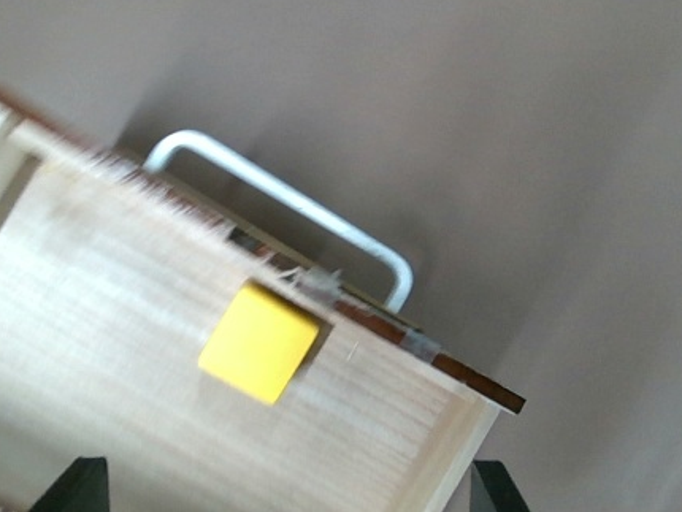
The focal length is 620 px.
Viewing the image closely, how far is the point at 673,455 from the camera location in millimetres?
545

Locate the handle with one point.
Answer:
(294, 197)

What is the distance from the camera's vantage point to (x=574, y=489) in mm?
539

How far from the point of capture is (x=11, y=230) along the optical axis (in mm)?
364

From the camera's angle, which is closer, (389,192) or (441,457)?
(441,457)

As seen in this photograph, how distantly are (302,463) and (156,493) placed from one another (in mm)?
93

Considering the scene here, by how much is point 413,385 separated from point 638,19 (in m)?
0.358

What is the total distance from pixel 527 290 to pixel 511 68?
0.184 m

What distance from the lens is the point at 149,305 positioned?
378 millimetres

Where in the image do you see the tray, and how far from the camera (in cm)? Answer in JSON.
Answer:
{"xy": [121, 332], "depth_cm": 37.7}

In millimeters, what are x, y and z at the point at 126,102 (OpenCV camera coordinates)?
(-169, -121, 476)

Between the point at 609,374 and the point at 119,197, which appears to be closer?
the point at 119,197

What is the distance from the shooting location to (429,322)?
0.515 metres

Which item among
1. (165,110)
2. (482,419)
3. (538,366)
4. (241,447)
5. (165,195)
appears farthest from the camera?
(538,366)

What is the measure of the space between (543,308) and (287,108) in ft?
0.885

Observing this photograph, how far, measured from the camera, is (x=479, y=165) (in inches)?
19.91

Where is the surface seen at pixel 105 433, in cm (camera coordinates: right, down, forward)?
(-14.6, 11.0, 37.8)

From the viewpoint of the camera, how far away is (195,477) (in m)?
0.387

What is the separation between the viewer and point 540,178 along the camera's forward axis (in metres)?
0.511
